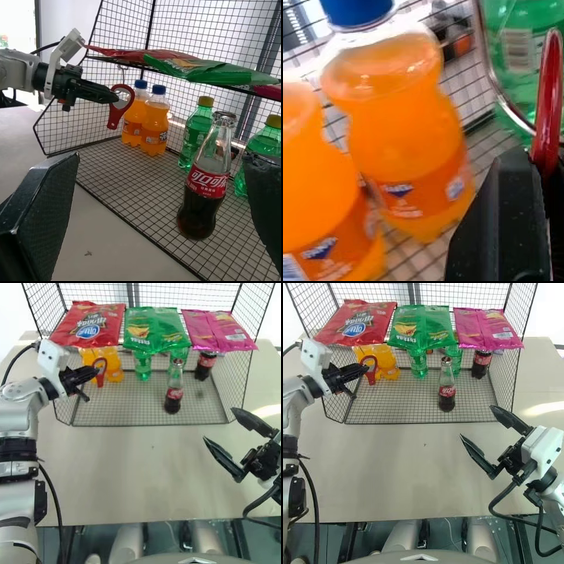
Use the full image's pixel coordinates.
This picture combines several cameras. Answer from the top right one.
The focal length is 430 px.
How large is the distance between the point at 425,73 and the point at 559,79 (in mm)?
114

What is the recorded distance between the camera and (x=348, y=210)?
0.677ft

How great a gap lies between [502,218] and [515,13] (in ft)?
0.614

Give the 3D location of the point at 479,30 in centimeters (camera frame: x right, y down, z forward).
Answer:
(3.4, -6.7, 25.6)

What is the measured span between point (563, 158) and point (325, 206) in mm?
134

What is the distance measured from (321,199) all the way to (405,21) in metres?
0.085

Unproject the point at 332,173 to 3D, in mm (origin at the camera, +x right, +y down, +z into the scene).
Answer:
(-39, 14, 198)

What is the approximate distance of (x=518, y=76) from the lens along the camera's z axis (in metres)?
0.260

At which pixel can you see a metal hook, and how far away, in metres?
[480, 35], 0.259 metres

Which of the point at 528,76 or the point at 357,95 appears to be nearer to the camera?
the point at 357,95

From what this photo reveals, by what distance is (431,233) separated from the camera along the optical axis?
248 millimetres

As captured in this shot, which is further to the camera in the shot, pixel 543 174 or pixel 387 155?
pixel 387 155

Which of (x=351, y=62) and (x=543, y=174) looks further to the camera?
(x=351, y=62)

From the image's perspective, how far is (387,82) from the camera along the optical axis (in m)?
0.186

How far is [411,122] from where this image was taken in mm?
198

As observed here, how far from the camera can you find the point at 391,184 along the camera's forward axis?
0.216 metres

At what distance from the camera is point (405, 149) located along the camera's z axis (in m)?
0.202

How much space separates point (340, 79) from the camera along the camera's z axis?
184 millimetres
